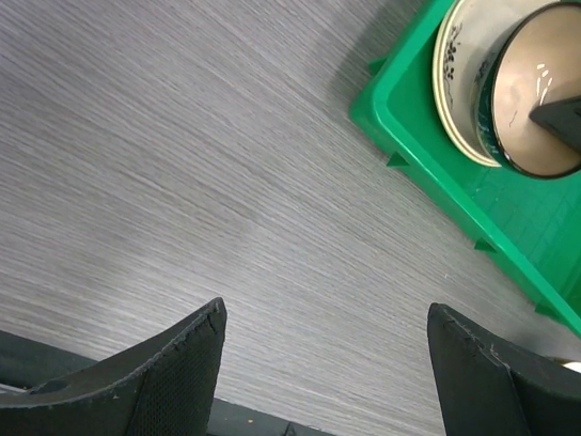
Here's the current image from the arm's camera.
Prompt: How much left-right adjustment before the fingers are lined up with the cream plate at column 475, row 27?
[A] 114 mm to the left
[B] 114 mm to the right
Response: B

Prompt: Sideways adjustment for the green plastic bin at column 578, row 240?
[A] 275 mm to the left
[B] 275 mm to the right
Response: B

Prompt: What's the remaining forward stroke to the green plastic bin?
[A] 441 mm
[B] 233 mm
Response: B

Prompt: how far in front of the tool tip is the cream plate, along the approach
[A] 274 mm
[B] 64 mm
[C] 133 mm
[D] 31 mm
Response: A

